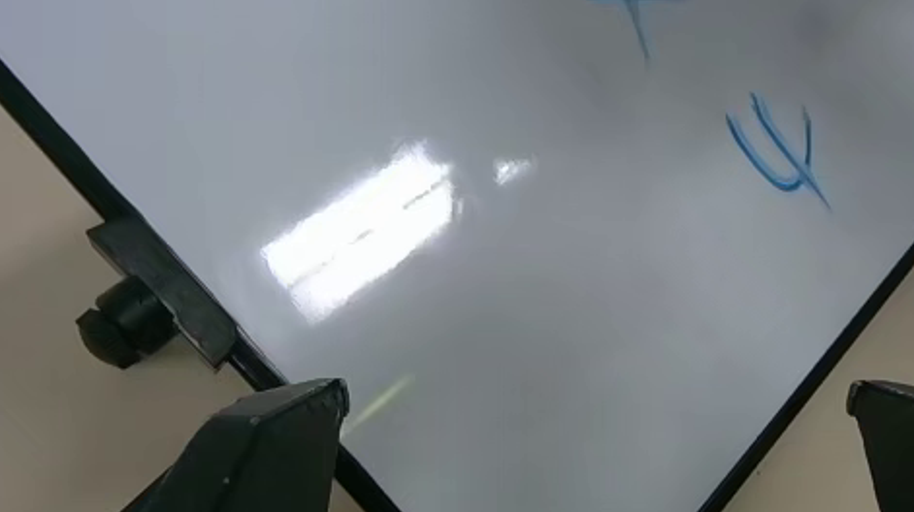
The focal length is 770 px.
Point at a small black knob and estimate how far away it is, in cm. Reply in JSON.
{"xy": [127, 326], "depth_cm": 13.3}
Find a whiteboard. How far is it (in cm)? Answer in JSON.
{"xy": [563, 177], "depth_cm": 17.7}
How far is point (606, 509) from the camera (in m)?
0.166
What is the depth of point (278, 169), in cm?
15.1
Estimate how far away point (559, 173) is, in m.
0.176
